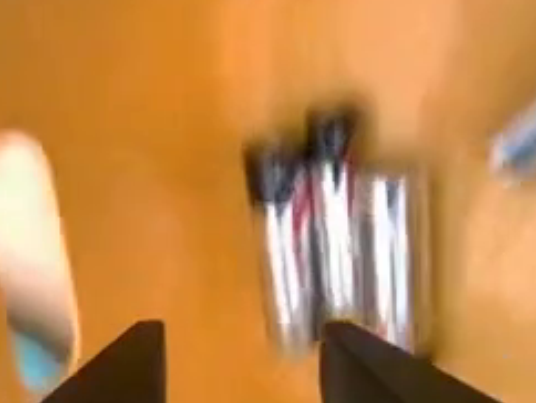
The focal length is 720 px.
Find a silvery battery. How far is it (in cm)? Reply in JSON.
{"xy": [280, 195], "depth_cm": 15.1}
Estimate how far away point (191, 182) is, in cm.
14.5
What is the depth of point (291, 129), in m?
0.150
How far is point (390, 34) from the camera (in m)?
0.133
